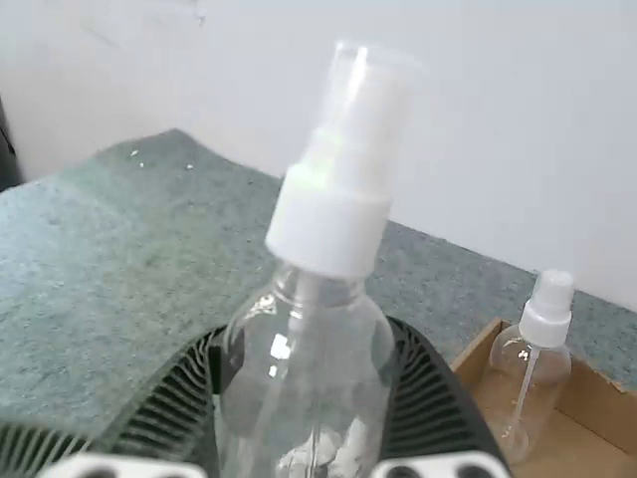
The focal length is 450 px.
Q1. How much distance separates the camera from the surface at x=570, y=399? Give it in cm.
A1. 41.2 centimetres

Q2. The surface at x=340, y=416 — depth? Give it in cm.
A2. 11.2 centimetres

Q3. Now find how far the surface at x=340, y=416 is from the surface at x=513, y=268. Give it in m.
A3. 0.512 metres

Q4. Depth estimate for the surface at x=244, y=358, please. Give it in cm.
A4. 11.1 centimetres

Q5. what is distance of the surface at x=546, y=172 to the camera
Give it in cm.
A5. 52.9 centimetres

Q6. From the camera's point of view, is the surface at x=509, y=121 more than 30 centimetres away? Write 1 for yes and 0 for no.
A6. 1

